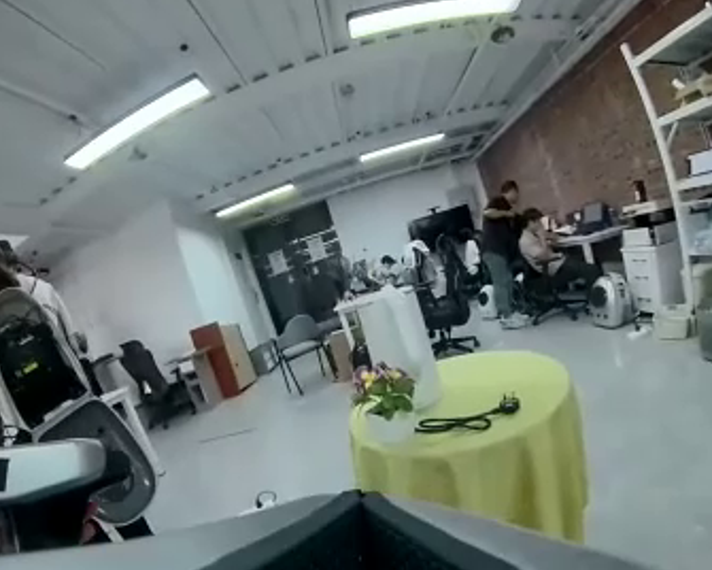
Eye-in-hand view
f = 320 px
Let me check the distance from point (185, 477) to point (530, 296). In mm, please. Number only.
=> 3618
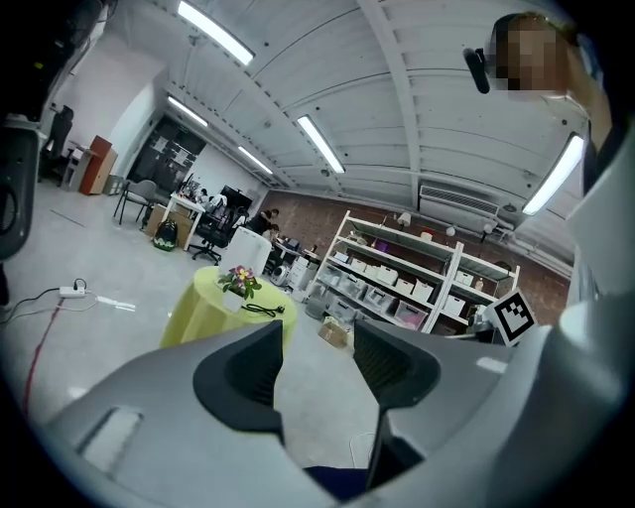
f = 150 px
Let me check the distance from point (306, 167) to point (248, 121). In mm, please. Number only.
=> 1714
